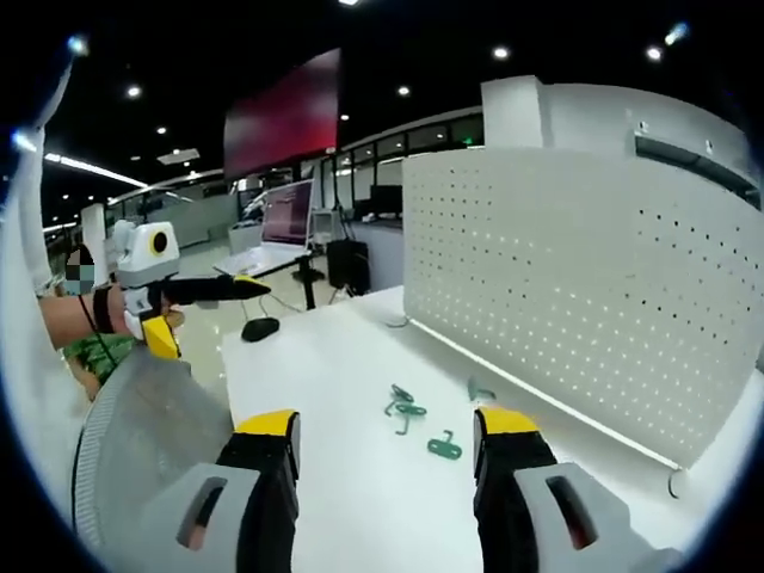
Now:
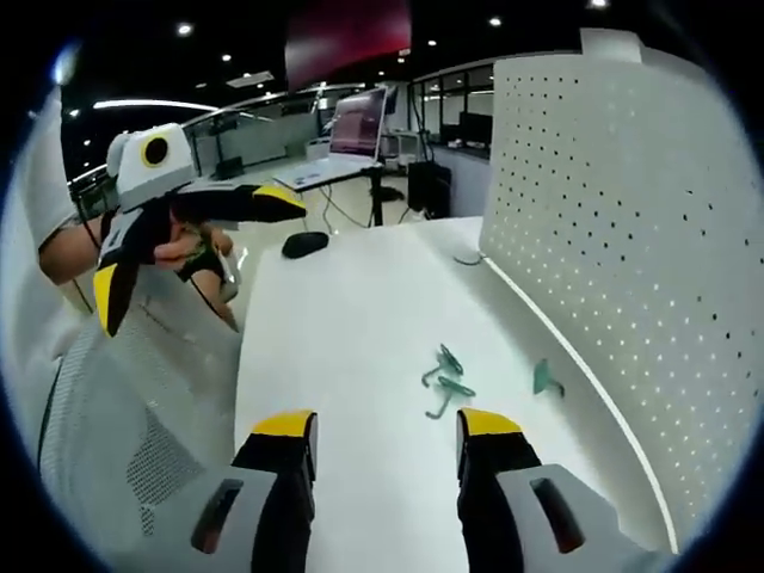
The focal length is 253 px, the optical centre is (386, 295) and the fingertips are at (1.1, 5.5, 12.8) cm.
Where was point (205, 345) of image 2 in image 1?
[200, 417]
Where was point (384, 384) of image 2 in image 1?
[357, 420]
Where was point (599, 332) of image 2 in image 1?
[520, 352]
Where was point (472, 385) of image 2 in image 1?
[422, 406]
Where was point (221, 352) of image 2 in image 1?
[213, 424]
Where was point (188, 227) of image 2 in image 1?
[175, 308]
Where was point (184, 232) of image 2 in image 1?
[171, 312]
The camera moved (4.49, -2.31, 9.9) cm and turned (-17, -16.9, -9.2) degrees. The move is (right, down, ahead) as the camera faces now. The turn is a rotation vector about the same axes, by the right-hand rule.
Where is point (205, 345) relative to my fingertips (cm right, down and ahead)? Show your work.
Match in image 1: (200, 417)
Lens distortion: too large to triangulate
Estimated depth ≈ 25.1 cm
Right of the camera ≈ -22.4 cm
Down from the camera ≈ 6.3 cm
Offset = (right, down, depth) - fingertips = (-22.4, 6.3, 25.1) - (1.1, 5.5, 12.8) = (-23.5, 0.8, 12.3) cm
Between the fingers? no
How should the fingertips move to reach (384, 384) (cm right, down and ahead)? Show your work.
Match in image 1: (357, 420)
Lens distortion: too large to triangulate
Estimated depth ≈ 25.9 cm
Right of the camera ≈ -0.1 cm
Down from the camera ≈ 9.6 cm
Offset = (right, down, depth) - fingertips = (-0.1, 9.6, 25.9) - (1.1, 5.5, 12.8) = (-1.2, 4.1, 13.1) cm
Between the fingers? no
